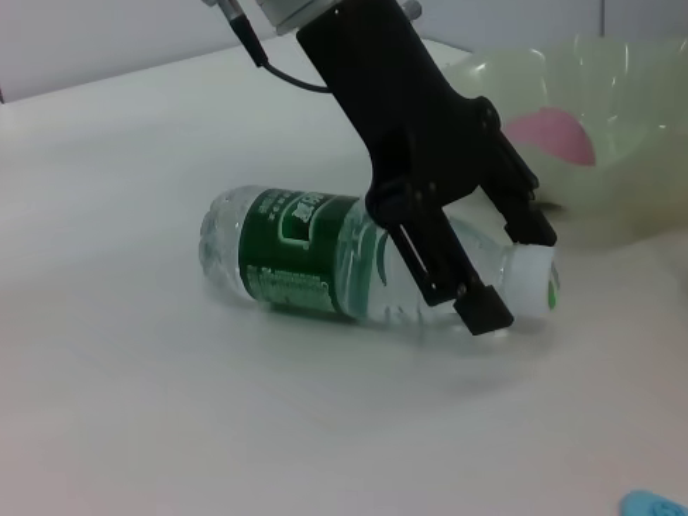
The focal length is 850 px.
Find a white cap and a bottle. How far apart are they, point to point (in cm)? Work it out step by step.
White cap: at (529, 277), depth ≈ 38.0 cm
Bottle: at (285, 248), depth ≈ 41.0 cm
Difference across the image ≈ 11.1 cm
Depth difference = 41.0 - 38.0 = 3.0 cm
Distance = sqrt(difference across the image^2 + depth difference^2) = sqrt(11.1^2 + 3.0^2) = 11.5 cm
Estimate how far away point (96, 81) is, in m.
0.883
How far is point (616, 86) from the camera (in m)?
0.606
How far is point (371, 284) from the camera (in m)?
0.397
